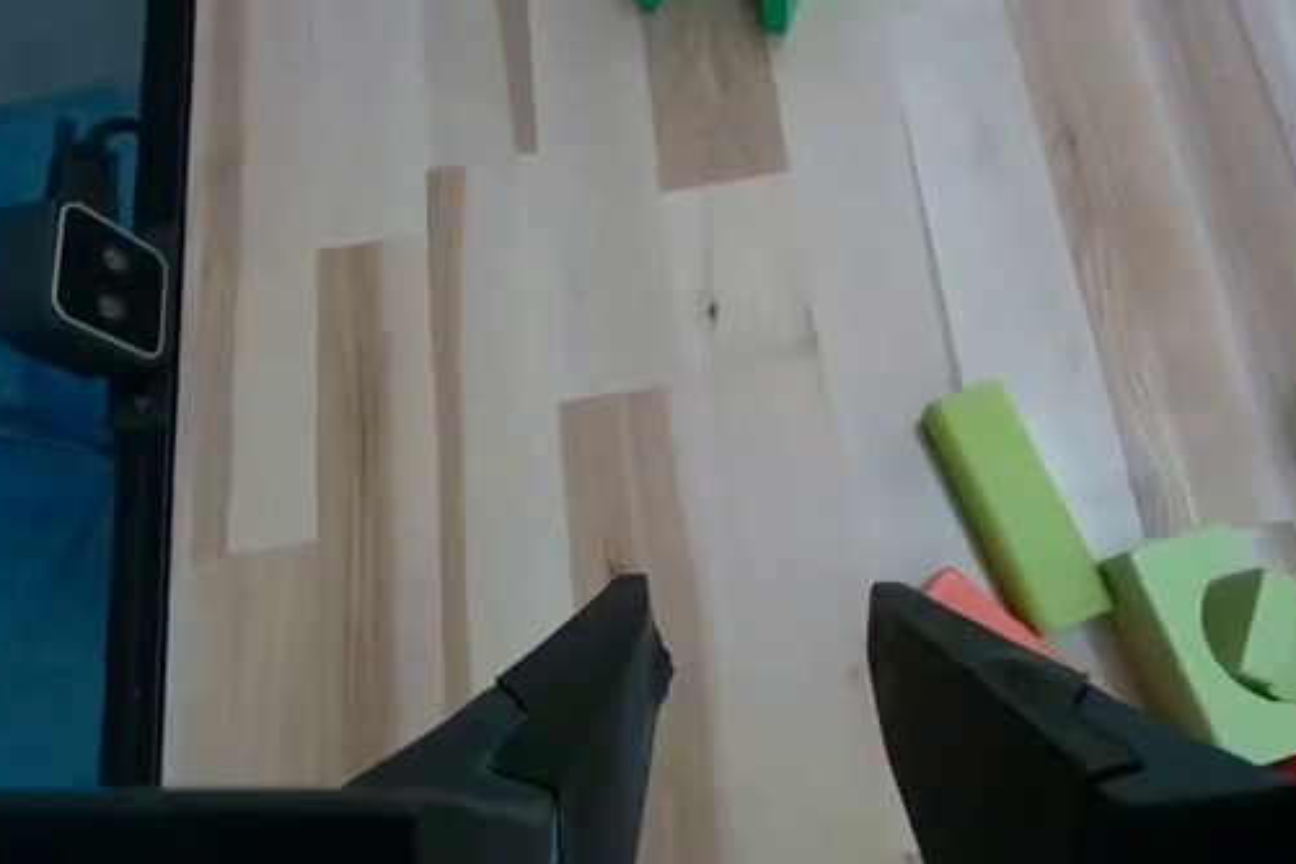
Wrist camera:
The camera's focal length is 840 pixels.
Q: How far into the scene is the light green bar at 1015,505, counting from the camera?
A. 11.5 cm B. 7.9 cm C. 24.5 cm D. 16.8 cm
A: C
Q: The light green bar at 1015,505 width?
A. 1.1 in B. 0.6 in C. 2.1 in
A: A
